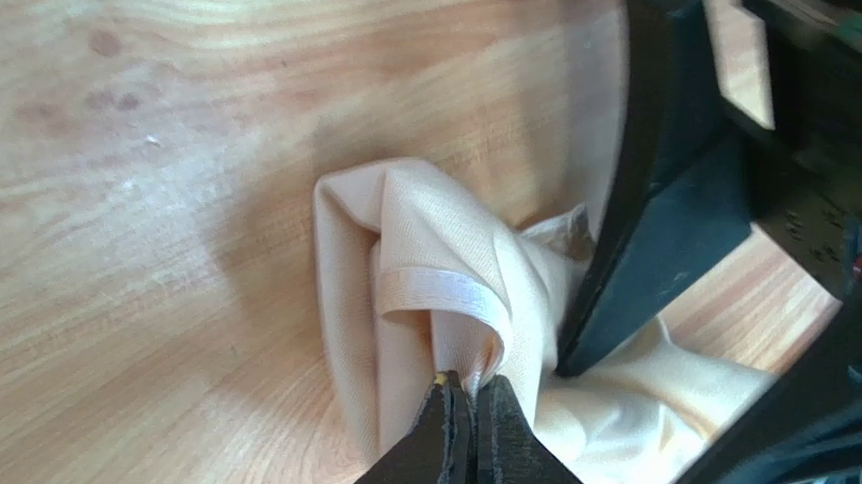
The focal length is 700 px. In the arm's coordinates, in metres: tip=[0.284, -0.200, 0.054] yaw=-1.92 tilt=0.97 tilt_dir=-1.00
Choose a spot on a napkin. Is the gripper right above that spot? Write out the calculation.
Napkin: pixel (416, 274)
Going straight down, the gripper lands at: (380, 362)
Gap right in the image ≈ -0.007 m, after correcting for the viewing angle (in raw pixels, the point is right of the landing spot)
Gap up in the image ≈ 0.024 m
Image right, in the arm's axes = (cos(yaw), sin(yaw)) = (cos(-1.92), sin(-1.92)) = (-0.342, -0.940)
Image up, in the arm's axes = (-sin(yaw), cos(yaw)) = (0.940, -0.342)
Move = gap right × image right + gap up × image up = -0.007 × (-0.342, -0.940) + 0.024 × (0.940, -0.342) = (0.025, -0.002) m
Target = tip + move = (0.284, -0.200) + (0.025, -0.002) = (0.309, -0.202) m
Length of the move = √(0.025² + (-0.002)²) = 0.025 m
Lined up (within 0.02 m)? 0.025 ≥ 0.02, so no
